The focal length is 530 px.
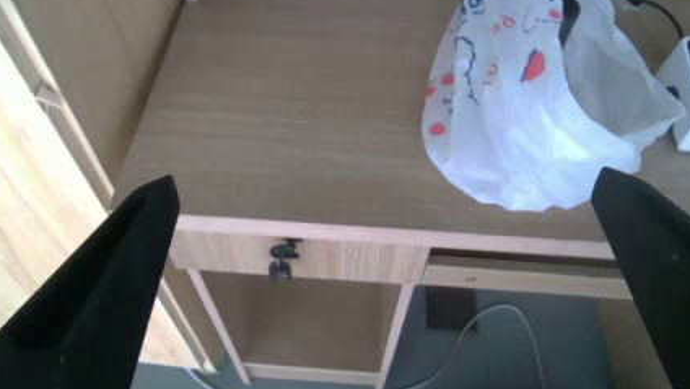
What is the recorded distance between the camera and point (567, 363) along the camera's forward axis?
1113mm

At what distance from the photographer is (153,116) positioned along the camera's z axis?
557 millimetres

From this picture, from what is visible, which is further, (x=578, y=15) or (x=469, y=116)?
(x=578, y=15)

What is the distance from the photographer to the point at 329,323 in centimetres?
103.3

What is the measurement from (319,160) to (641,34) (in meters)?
0.434

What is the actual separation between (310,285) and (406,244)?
0.570 metres

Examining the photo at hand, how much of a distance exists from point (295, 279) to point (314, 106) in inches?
22.55

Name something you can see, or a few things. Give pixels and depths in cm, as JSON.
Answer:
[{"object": "shopping bag", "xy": [539, 65], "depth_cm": 43.8}]

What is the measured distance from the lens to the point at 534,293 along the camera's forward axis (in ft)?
3.956

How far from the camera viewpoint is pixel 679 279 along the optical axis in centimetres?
10.0

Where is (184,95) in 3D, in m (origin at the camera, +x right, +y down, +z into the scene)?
(-0.172, -0.105, 0.576)

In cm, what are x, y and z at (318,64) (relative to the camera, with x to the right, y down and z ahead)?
(-3.2, -14.4, 61.3)

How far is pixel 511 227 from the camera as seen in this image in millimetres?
491

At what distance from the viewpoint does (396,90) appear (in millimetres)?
593

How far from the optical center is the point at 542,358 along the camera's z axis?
1.119 metres

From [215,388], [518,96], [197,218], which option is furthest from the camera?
[215,388]

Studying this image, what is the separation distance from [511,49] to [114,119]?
1.252 ft

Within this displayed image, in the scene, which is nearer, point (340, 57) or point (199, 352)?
point (340, 57)
